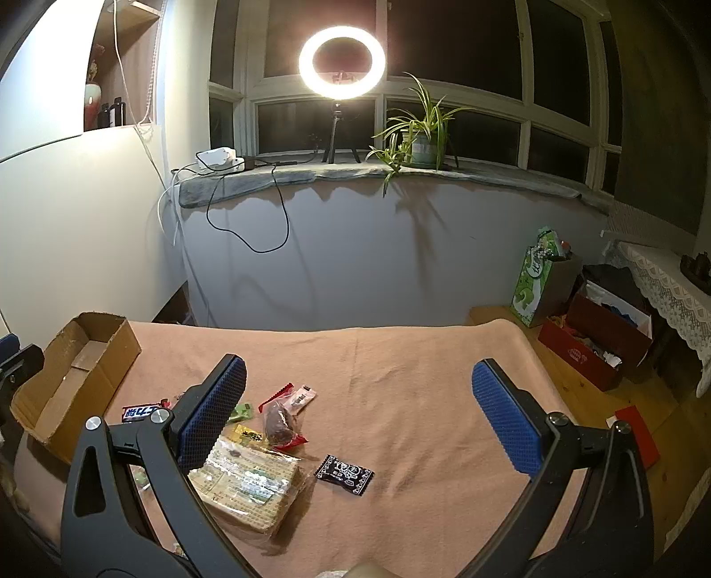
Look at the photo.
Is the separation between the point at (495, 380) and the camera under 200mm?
yes
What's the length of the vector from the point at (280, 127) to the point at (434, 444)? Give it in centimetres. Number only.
151.9
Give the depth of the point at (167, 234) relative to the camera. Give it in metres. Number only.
0.678
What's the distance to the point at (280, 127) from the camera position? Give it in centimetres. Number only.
127.4
